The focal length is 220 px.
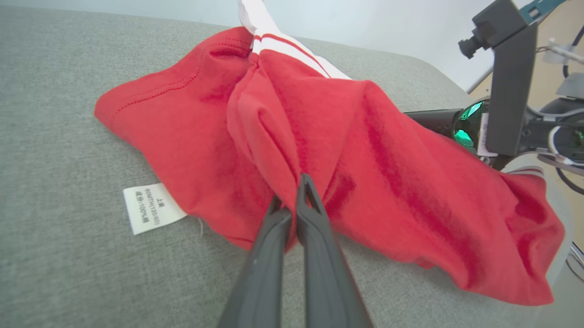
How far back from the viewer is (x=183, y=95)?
0.15m

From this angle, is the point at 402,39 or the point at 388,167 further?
the point at 402,39

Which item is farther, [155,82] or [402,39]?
[402,39]

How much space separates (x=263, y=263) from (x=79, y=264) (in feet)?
0.30

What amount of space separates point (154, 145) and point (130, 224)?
4.3 cm

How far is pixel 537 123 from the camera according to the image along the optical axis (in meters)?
0.13

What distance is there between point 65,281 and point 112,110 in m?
0.09

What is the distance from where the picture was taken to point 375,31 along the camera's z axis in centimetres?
63.1

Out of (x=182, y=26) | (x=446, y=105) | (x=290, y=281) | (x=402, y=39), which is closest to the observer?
(x=290, y=281)

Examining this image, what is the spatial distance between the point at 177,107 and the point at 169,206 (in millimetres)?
61

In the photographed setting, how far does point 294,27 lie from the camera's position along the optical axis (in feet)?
1.70

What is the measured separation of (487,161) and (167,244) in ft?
0.68

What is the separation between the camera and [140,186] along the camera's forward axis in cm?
11.8

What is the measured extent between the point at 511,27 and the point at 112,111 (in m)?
0.25

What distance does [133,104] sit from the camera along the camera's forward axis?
0.433ft

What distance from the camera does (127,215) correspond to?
0.11m

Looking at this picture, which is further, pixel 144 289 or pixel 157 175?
pixel 157 175

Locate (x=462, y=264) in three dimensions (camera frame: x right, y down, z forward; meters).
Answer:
(0.109, 0.068, 0.137)

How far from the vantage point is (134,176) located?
120mm

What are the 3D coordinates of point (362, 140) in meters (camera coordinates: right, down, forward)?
(0.043, -0.010, 0.135)

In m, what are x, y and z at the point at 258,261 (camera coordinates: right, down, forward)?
(-0.009, 0.028, 0.061)

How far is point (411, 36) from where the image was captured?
2.339 feet

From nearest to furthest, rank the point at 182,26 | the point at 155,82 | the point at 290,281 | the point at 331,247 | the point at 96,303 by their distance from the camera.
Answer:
the point at 331,247
the point at 96,303
the point at 290,281
the point at 155,82
the point at 182,26
